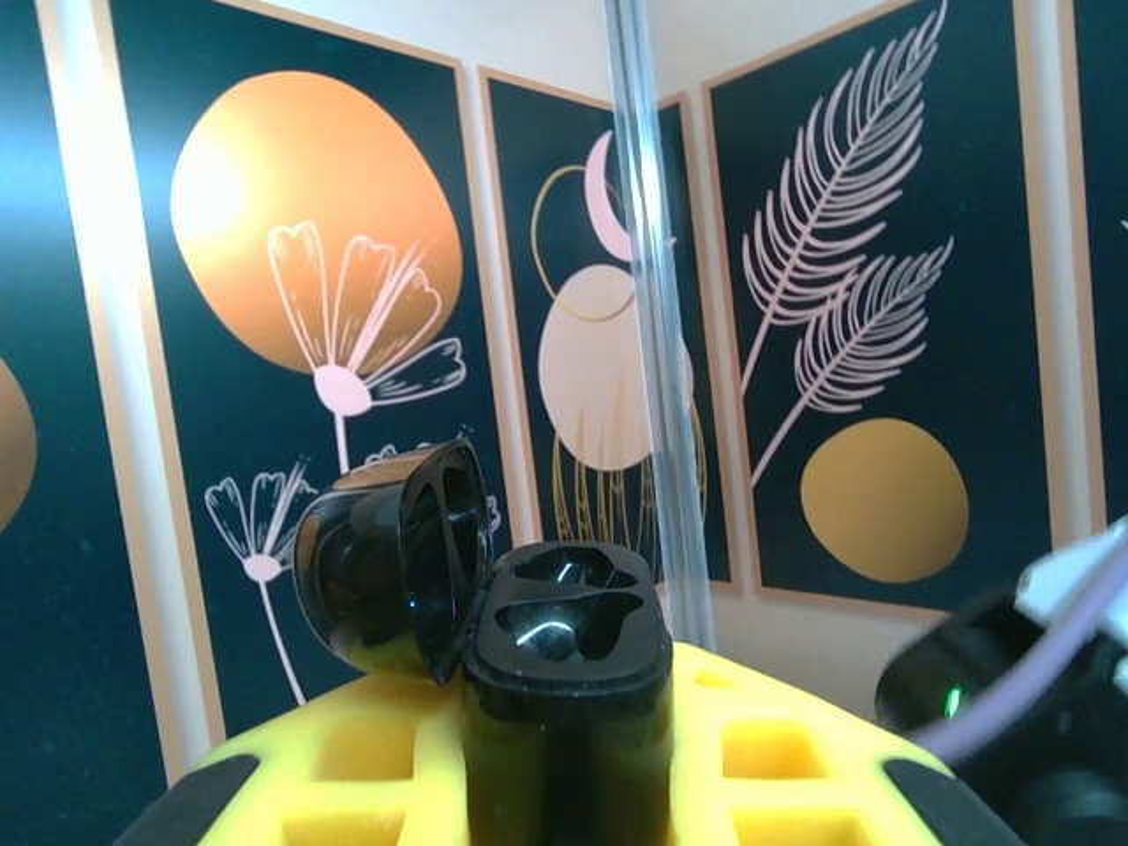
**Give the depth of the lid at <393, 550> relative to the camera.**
~6.9 centimeters

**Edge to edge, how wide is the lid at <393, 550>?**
~2.2 centimeters

